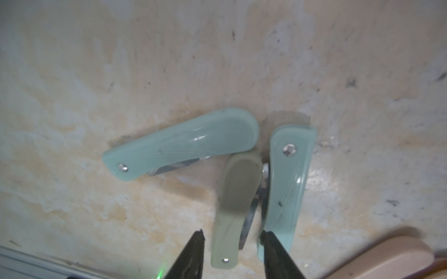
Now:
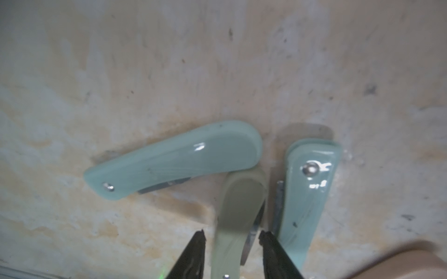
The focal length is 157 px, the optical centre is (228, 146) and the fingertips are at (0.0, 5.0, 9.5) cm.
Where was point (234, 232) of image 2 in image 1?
[233, 213]
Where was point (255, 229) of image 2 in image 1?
[252, 212]
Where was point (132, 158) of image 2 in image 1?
[146, 140]
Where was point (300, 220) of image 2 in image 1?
[284, 200]
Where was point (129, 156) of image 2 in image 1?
[143, 139]
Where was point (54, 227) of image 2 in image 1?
[68, 209]
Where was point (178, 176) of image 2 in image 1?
[186, 157]
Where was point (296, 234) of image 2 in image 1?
[282, 213]
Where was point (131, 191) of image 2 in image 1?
[143, 171]
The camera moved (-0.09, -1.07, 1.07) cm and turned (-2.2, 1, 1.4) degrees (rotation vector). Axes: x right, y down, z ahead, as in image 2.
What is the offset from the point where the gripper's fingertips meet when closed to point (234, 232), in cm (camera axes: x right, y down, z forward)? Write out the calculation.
Match in image 1: (233, 213)
Lens distortion: small
Without the rotation = (233, 213) rotated by (2.2, -1, -1.4) degrees = (232, 206)
Disparity in y = 206 - 232 = -26 px
Pixels from centre = 206 - 146 = 60 px
Depth = (focal length * move down - pixels from centre * move ahead) / disparity = (157 * (-1.07) - 60 * 1.07) / (-26) = (-167.99 - 64.2) / (-26) = -232.19 / (-26) = 8.9 cm
Right of the camera ≈ 0.3 cm
Down from the camera ≈ 4.6 cm
From the fingertips = (right, down, depth) - fingertips = (0.3, 4.6, 8.9) - (0.0, 5.0, 9.5) = (0.3, -0.4, -0.6) cm
Between the fingers? yes
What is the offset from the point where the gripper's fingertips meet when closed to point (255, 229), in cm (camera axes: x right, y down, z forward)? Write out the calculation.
Match in image 1: (252, 212)
Lens distortion: small
Without the rotation = (252, 212) rotated by (2.2, -1, -1.4) degrees = (250, 204)
Disparity in y = 204 - 229 = -25 px
Pixels from centre = 204 - 146 = 58 px
Depth = (focal length * move down - pixels from centre * move ahead) / disparity = (157 * (-1.07) - 58 * 1.07) / (-25) = (-167.99 - 62.06) / (-25) = -230.05 / (-25) = 9.2 cm
Right of the camera ≈ 1.6 cm
Down from the camera ≈ 4.5 cm
From the fingertips = (right, down, depth) - fingertips = (1.6, 4.5, 9.2) - (0.0, 5.0, 9.5) = (1.6, -0.5, -0.3) cm
Between the fingers? yes
